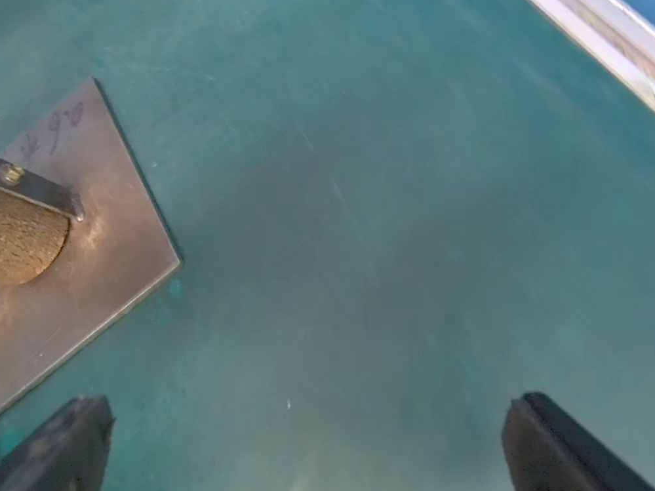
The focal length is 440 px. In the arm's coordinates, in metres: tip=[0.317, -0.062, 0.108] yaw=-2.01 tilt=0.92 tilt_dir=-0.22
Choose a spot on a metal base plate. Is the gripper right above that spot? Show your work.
Metal base plate: pixel (11, 331)
Going straight down, the gripper lands at: (363, 422)
Offset right in the image ≈ -0.196 m
Offset up in the image ≈ 0.039 m
Image right, in the arm's axes = (cos(yaw), sin(yaw)) = (cos(-2.01), sin(-2.01)) = (-0.425, -0.905)
Image up, in the arm's axes = (-sin(yaw), cos(yaw)) = (0.905, -0.425)
Move = offset right · image right + offset up · image up = -0.196 · (-0.425, -0.905) + 0.039 · (0.905, -0.425) = (0.119, 0.161) m
New position = tip + move = (0.317, -0.062) + (0.119, 0.161) = (0.436, 0.099) m
Distance to move = √(0.119² + 0.161²) = 0.200 m
Lined up (within 0.02 m)? 0.200 ≥ 0.02, so no
